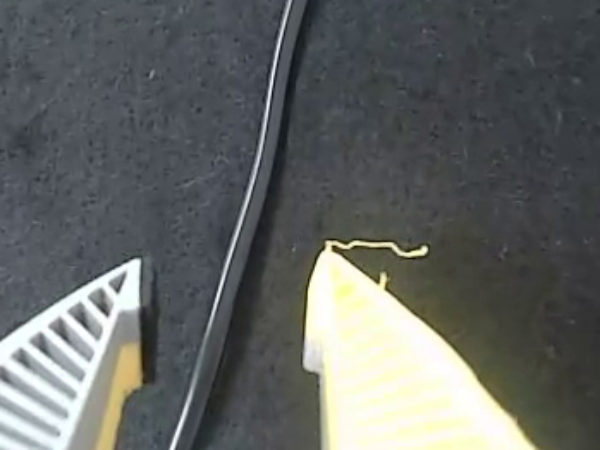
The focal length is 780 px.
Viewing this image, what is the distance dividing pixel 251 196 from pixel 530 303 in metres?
0.058

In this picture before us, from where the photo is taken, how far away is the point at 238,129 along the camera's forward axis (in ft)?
0.576

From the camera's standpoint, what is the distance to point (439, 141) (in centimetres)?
17.0

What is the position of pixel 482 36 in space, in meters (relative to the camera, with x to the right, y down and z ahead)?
(0.039, -0.041, 0.175)

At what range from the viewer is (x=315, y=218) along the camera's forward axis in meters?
0.168

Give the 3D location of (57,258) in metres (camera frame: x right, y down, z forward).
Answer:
(-0.054, 0.008, 0.172)

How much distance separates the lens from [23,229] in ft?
0.573

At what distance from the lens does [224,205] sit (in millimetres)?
171

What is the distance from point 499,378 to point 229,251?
57mm

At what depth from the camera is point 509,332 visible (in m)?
0.158

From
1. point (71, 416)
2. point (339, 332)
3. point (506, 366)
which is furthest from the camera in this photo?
point (506, 366)

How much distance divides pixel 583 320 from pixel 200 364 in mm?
74

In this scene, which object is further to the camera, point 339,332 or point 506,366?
point 506,366

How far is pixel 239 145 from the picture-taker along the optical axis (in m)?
0.175

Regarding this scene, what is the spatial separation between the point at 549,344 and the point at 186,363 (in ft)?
0.228

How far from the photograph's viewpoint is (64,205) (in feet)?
0.574

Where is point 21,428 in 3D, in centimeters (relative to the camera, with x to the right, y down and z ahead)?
(-3.2, 2.4, 8.9)

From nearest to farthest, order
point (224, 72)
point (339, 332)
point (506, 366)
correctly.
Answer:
point (339, 332) → point (506, 366) → point (224, 72)

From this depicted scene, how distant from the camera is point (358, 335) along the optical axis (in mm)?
114

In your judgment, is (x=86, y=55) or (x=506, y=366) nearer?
(x=506, y=366)

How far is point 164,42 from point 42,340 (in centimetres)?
9.9

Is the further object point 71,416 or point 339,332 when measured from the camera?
point 339,332

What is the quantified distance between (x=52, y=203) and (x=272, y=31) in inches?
2.57
